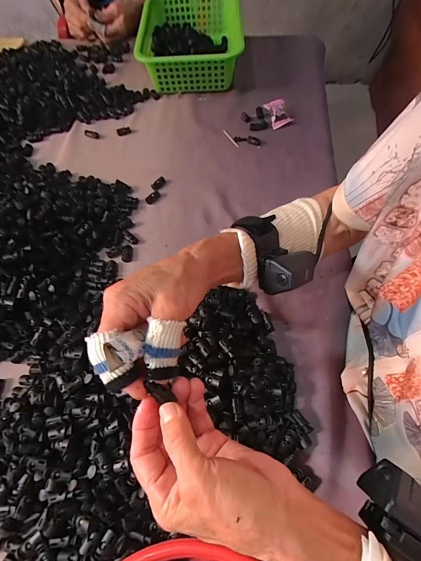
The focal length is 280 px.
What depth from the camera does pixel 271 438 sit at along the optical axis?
0.949ft

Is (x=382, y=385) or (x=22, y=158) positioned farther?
(x=22, y=158)

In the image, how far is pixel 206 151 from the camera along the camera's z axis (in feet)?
1.918

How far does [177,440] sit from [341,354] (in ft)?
0.850

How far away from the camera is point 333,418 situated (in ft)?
1.020

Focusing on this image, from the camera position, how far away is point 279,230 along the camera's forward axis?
30.3 cm

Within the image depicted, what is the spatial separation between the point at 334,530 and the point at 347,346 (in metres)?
0.227

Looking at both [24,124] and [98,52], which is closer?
[24,124]

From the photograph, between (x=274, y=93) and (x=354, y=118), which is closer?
(x=274, y=93)

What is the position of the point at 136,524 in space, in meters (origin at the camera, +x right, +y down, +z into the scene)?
(-0.074, 0.245, 0.260)

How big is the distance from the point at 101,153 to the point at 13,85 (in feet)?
0.764

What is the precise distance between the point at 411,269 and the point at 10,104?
771mm

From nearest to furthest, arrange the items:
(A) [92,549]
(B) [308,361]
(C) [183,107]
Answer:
(A) [92,549], (B) [308,361], (C) [183,107]

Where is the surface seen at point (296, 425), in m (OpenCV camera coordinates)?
(0.100, 0.169, 0.309)

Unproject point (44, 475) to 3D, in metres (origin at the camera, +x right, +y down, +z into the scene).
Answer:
(-0.170, 0.200, 0.273)

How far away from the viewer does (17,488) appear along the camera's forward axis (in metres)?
0.278

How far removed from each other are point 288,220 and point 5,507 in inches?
16.83

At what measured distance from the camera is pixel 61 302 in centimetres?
39.8

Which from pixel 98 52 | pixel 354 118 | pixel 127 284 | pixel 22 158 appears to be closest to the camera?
pixel 127 284

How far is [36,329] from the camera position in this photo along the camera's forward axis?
37.8 cm

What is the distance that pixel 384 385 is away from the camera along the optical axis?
0.288 metres

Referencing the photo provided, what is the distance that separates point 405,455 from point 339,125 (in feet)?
5.434

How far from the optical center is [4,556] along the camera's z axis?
270 mm
